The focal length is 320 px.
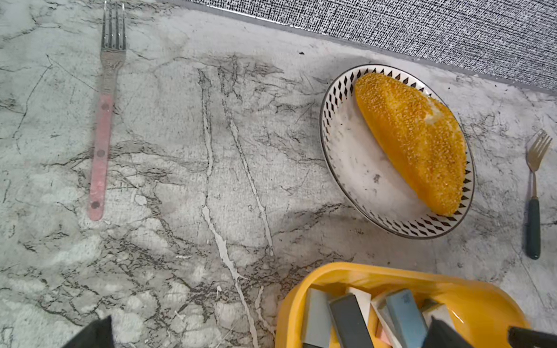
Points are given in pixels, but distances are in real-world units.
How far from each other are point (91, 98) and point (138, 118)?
47 mm

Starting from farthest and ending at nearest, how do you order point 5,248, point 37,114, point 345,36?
point 345,36 → point 37,114 → point 5,248

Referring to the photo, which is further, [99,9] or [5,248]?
[99,9]

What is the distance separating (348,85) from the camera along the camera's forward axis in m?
0.38

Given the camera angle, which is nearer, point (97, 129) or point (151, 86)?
point (97, 129)

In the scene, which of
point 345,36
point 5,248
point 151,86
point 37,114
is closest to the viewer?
point 5,248

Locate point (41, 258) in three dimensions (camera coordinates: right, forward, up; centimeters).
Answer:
(-19.0, 24.7, -6.3)

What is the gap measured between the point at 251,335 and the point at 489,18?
1.642 feet

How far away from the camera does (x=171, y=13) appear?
35.9 centimetres

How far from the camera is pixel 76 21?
1.039 feet

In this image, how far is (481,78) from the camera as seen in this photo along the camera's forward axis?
51.3 centimetres

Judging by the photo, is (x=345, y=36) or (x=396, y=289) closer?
(x=396, y=289)

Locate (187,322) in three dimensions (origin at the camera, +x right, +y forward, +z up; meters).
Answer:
(-0.077, 0.271, -0.116)

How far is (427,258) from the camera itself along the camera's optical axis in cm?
37.4

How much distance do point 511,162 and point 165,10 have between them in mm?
504

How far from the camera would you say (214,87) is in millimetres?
348

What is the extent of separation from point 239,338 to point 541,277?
0.39m

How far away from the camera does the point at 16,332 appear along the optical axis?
230mm

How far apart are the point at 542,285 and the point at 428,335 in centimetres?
44.2

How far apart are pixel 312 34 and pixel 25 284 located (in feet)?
1.32

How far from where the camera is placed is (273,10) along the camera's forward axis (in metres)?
0.42

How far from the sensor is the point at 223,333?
279 millimetres

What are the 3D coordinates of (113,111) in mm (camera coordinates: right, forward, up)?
(-163, 300, 58)
